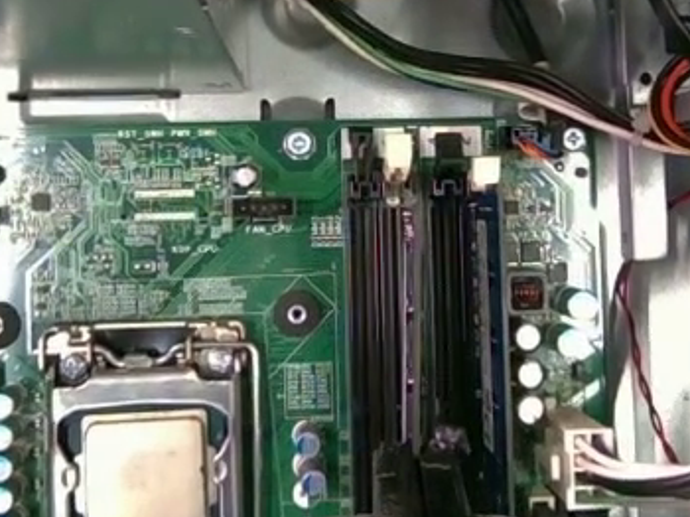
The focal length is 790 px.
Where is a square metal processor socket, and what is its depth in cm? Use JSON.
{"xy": [146, 462], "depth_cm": 18.9}
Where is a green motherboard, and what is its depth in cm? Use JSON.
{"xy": [50, 358], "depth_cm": 19.0}
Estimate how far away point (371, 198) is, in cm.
19.9
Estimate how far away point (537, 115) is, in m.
0.207
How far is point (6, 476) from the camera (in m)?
0.184
